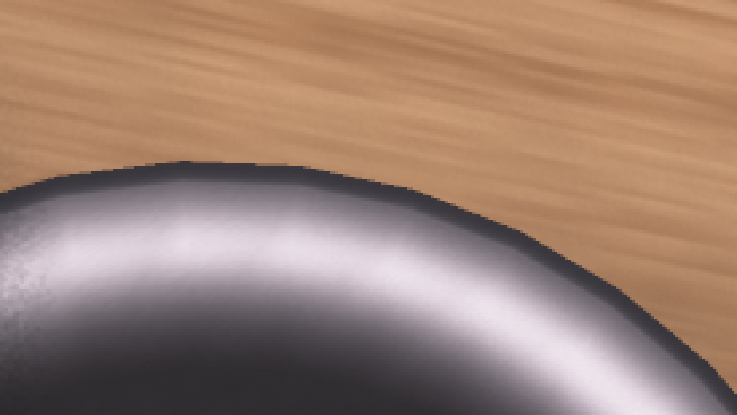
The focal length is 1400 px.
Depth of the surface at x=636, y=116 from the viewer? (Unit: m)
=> Approx. 0.224m
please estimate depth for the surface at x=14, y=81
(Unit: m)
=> Approx. 0.205m
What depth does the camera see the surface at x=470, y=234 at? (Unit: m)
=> Approx. 0.190m
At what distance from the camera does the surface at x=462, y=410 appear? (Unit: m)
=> Approx. 0.192m
